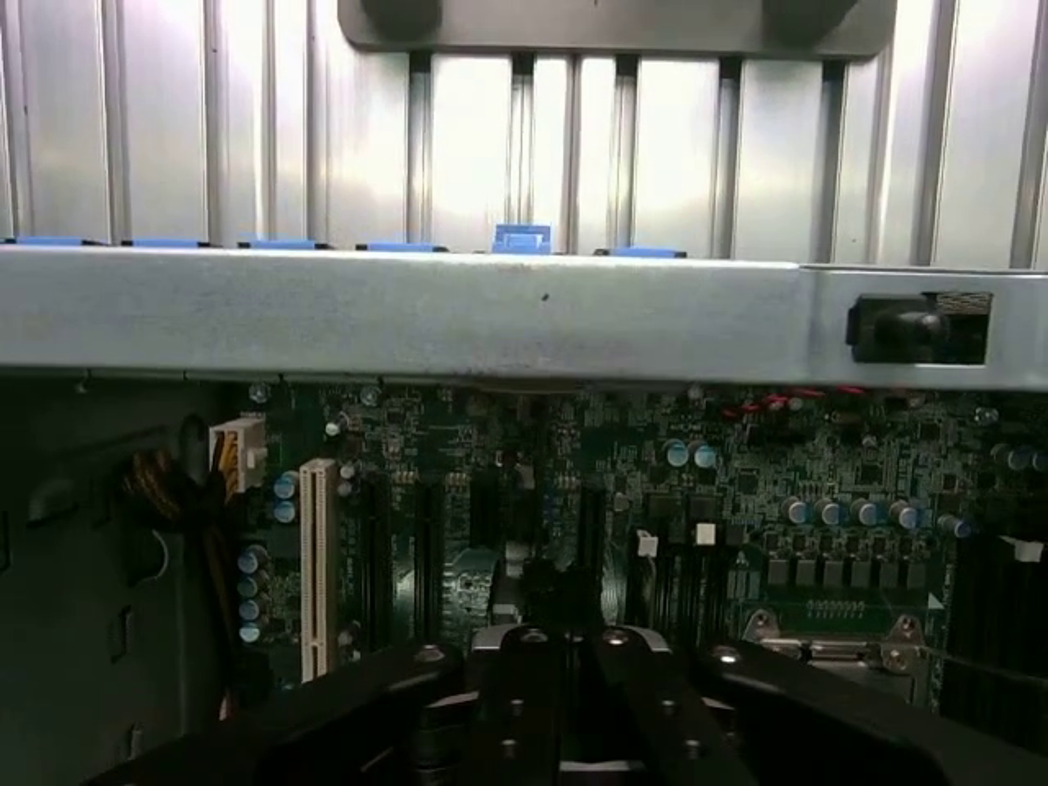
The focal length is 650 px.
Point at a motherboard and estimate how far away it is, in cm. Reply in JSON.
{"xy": [791, 519], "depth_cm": 23.8}
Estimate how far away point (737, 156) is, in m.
0.25
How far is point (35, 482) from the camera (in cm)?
15.5
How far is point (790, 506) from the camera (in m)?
0.24
